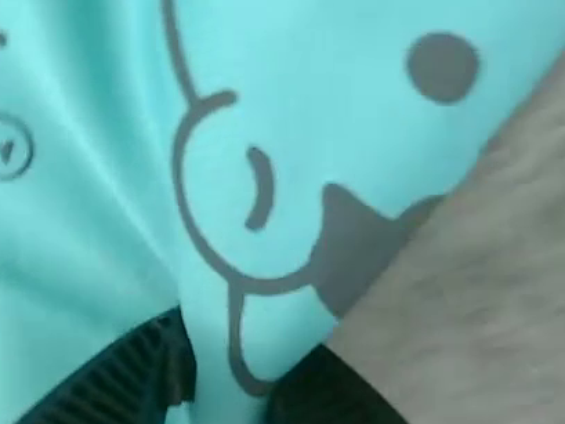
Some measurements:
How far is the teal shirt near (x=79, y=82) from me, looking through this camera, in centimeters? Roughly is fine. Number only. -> 12
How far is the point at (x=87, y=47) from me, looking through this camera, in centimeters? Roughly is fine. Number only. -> 12
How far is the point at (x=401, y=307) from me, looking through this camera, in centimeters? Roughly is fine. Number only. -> 15
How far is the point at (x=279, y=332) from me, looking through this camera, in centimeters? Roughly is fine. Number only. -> 12
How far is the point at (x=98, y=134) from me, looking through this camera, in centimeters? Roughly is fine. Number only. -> 12
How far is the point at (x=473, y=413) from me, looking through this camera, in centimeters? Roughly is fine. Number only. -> 17
